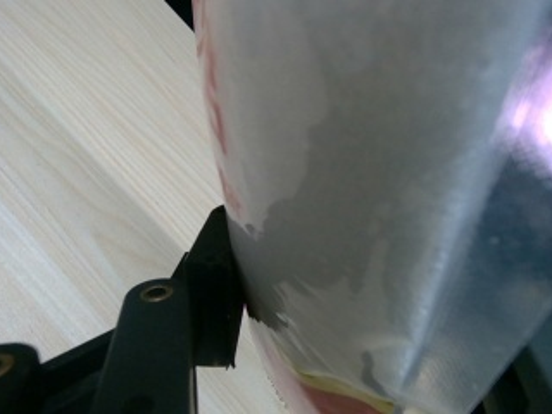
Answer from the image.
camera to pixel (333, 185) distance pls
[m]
Approximately 0.052 meters.

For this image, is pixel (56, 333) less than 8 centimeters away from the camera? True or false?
False

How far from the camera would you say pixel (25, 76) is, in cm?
It's about 28.3 centimeters away.

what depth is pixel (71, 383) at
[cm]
Its depth is about 6.4 centimeters.

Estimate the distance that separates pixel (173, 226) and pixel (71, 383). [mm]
About 224 millimeters, straight-line.

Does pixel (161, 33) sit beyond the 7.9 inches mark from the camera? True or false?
True

